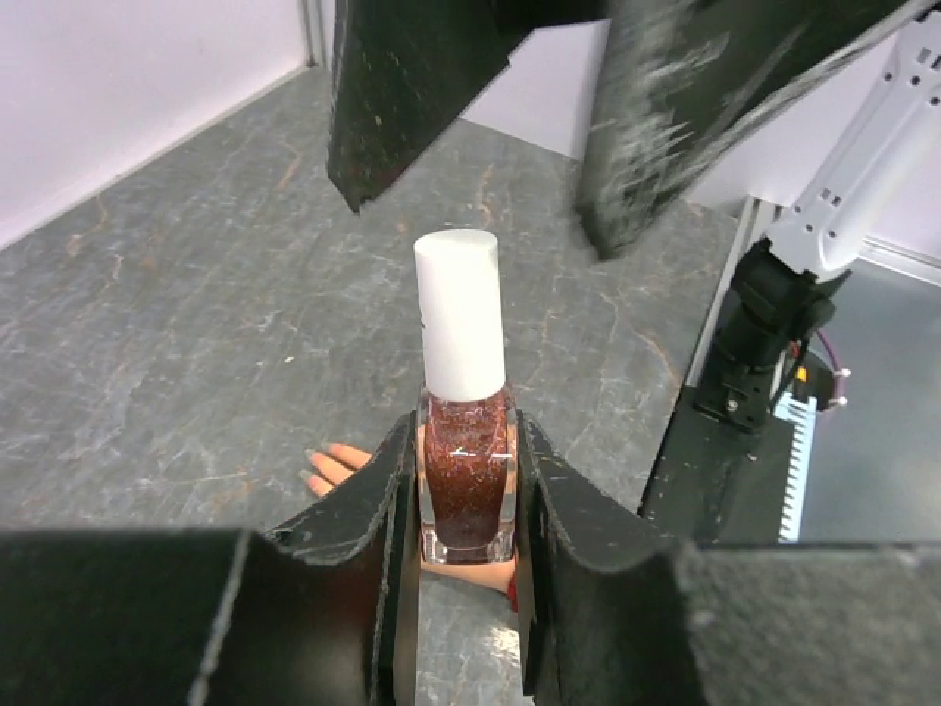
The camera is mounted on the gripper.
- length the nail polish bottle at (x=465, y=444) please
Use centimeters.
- 6.7 cm
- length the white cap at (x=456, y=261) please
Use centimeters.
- 3.2 cm
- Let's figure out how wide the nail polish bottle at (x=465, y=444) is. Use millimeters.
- 18 mm
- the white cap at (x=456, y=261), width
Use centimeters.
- 1.5 cm
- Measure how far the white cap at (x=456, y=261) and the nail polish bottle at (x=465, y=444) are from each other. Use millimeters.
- 34 mm
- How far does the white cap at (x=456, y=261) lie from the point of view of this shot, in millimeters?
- 100 mm
